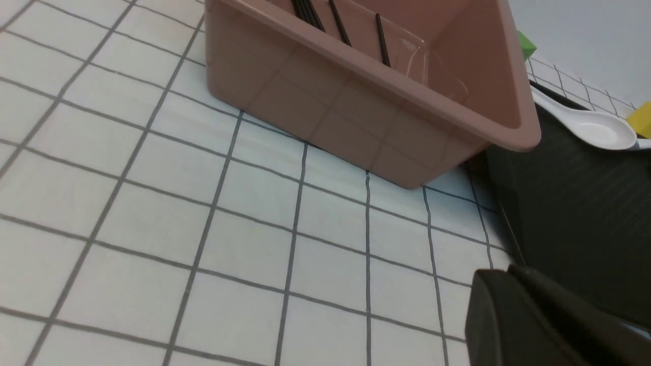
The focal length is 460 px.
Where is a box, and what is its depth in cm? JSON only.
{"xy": [356, 112], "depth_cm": 27.9}
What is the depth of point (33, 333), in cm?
17.9
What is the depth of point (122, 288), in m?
0.204
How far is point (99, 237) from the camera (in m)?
0.214
